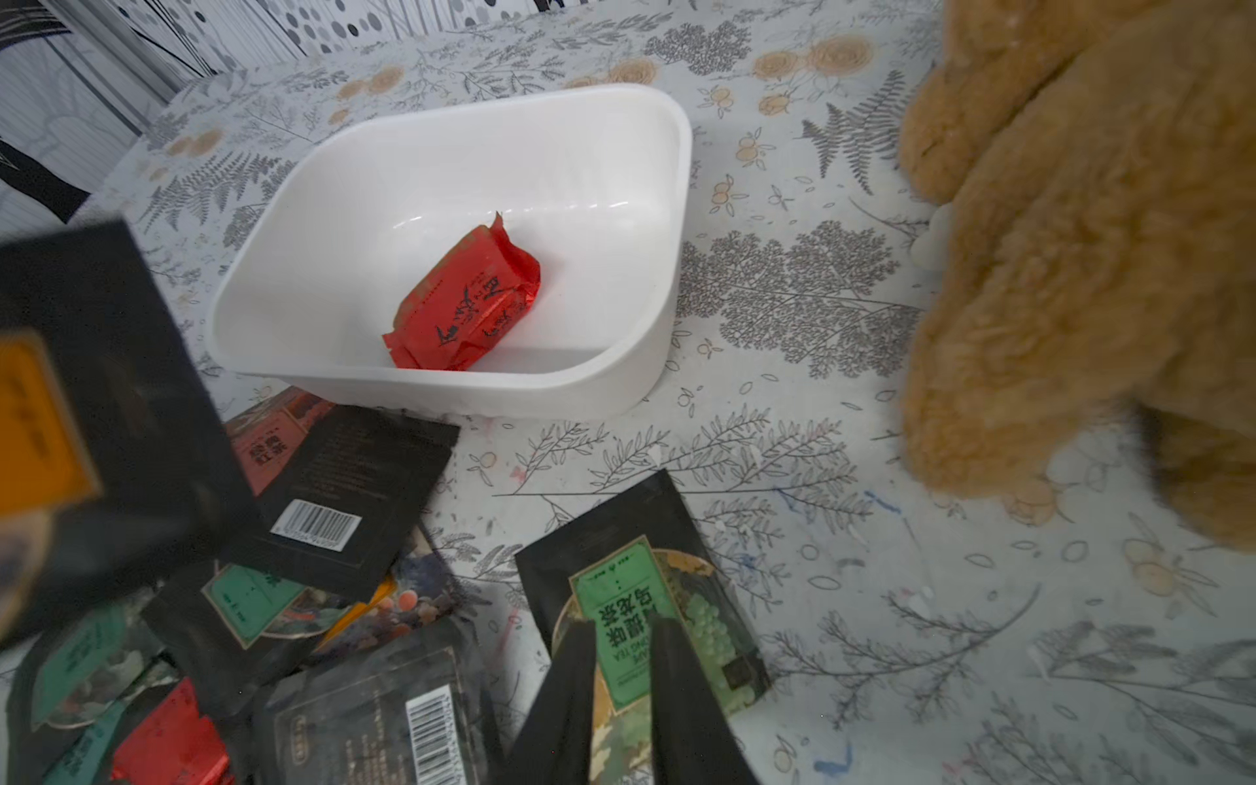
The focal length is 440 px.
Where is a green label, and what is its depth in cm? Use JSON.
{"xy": [250, 595], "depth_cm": 19.1}
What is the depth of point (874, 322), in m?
0.212
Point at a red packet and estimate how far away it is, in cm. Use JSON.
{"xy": [468, 301], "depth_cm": 25.2}
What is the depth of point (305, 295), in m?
0.274
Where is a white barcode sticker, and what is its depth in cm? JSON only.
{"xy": [316, 524], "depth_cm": 20.2}
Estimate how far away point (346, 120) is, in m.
0.418
